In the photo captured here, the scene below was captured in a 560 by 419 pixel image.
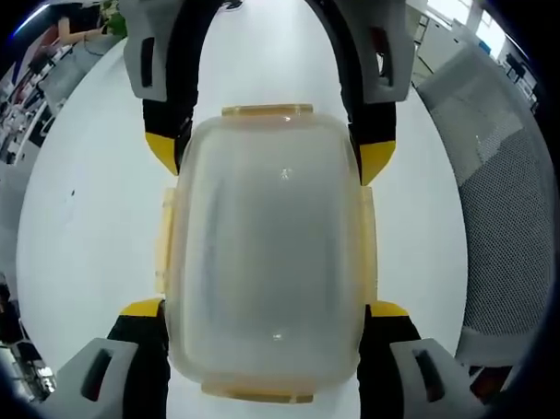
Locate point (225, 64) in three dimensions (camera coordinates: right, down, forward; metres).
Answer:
(-0.085, -0.233, 0.243)

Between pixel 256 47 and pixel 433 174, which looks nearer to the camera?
pixel 433 174

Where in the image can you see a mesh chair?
[500, 217]

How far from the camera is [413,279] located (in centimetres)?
14.6

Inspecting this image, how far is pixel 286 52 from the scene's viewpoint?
0.248 metres

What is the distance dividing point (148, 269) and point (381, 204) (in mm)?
237

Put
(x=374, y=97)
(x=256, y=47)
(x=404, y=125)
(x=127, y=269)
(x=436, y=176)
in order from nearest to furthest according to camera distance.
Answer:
(x=374, y=97) < (x=127, y=269) < (x=436, y=176) < (x=404, y=125) < (x=256, y=47)

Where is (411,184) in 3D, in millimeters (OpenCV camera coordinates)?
(142, -27, 174)

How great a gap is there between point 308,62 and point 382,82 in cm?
24.7

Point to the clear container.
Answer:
(265, 254)

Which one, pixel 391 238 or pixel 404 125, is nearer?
pixel 391 238

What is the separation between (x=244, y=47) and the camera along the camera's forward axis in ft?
0.854

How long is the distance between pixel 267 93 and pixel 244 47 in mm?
163

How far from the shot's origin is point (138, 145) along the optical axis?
202mm

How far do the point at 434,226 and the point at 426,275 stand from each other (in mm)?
53

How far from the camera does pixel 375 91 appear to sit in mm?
66

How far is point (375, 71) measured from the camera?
5.8cm

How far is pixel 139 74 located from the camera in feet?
0.200

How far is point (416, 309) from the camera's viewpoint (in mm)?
136
